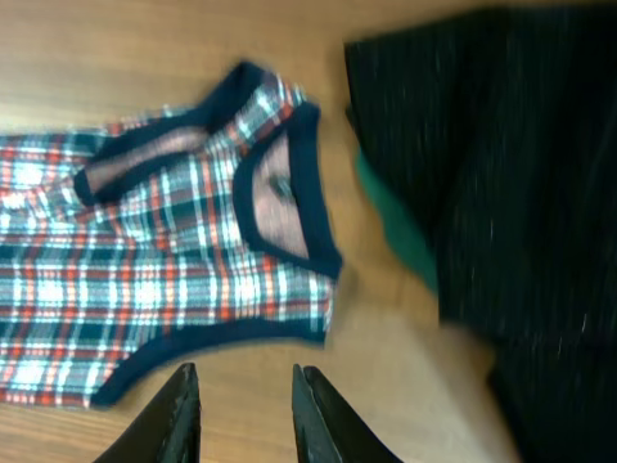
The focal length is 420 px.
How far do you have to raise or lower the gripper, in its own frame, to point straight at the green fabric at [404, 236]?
down: 8.9 centimeters

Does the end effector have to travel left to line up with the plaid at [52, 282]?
yes

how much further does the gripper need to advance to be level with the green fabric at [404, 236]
26.7 centimeters

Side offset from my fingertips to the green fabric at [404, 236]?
right: 13.2 centimeters

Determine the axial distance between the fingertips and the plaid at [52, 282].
25.7 centimeters

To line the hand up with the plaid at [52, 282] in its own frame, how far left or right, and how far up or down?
left: 19.0 centimeters, down: 13.2 centimeters

